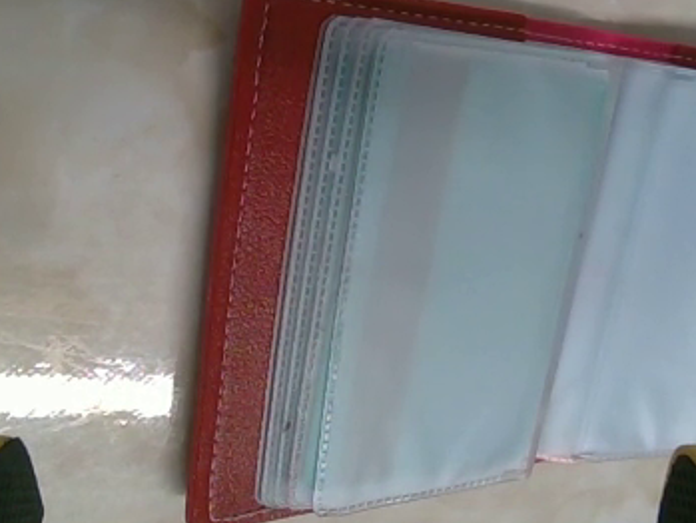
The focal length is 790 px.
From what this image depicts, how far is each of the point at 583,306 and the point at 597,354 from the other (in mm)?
14

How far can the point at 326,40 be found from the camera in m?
0.129

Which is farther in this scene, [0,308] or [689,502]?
[0,308]

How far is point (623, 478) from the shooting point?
0.726 feet

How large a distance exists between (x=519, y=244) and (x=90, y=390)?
86mm

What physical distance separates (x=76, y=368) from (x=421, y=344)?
6.4 cm

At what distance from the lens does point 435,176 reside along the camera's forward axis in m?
0.143

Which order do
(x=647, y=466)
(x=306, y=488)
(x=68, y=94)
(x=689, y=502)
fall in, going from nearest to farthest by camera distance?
(x=689, y=502) → (x=68, y=94) → (x=306, y=488) → (x=647, y=466)

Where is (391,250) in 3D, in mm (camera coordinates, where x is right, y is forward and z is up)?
(8, 144, 2)

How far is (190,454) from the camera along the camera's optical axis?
0.486 ft

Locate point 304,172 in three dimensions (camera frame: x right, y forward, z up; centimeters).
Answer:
(-0.8, 13.5, 1.5)

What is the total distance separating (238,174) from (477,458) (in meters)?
0.082

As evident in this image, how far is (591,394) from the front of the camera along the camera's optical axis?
7.30 inches

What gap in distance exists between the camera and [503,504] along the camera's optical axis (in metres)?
0.201

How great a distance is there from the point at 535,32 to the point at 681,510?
9.5 centimetres

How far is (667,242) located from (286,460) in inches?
3.77

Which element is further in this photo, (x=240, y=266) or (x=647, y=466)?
(x=647, y=466)

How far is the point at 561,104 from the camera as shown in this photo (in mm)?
150

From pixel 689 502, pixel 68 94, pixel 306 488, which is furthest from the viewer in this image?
pixel 306 488

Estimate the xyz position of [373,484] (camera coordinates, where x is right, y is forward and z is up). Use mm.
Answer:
(5, 160, -44)

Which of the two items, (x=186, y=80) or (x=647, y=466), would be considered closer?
(x=186, y=80)

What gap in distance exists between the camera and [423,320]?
0.153 meters

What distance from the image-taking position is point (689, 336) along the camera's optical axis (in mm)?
187
